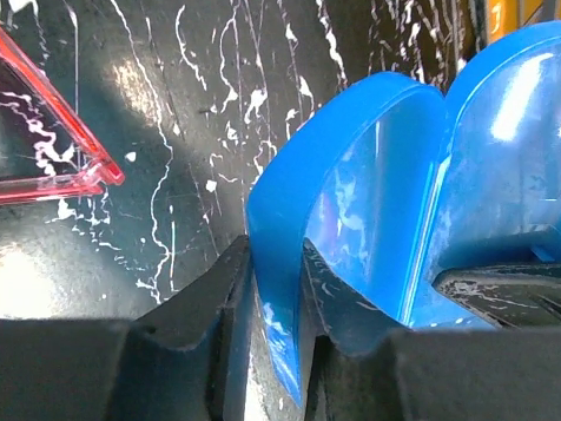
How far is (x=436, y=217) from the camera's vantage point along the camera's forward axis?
179mm

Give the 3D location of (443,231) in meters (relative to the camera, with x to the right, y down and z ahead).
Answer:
(0.067, 0.009, 0.190)

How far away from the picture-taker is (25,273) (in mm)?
180

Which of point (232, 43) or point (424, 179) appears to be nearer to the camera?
point (424, 179)

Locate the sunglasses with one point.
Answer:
[40, 97]

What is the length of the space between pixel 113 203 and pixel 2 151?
0.050m

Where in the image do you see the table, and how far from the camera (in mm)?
[195, 44], 219 mm

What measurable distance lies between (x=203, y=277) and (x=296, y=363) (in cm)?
4.9

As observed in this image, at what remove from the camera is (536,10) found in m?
0.411

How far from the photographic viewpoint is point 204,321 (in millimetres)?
82

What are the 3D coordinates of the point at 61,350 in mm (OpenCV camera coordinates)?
(-16, 10, 33)

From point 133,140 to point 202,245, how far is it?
6.8 cm

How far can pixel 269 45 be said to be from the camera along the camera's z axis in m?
0.255

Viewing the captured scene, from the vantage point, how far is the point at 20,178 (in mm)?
173

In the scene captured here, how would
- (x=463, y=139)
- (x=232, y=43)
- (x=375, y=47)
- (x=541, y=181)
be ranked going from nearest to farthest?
(x=463, y=139) < (x=541, y=181) < (x=232, y=43) < (x=375, y=47)

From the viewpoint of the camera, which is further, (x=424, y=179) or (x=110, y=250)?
(x=110, y=250)

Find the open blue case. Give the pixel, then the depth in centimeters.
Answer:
[371,208], 18.1 centimeters

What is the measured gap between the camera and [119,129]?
0.198 m

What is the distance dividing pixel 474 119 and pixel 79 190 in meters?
0.145

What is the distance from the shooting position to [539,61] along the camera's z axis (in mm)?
162
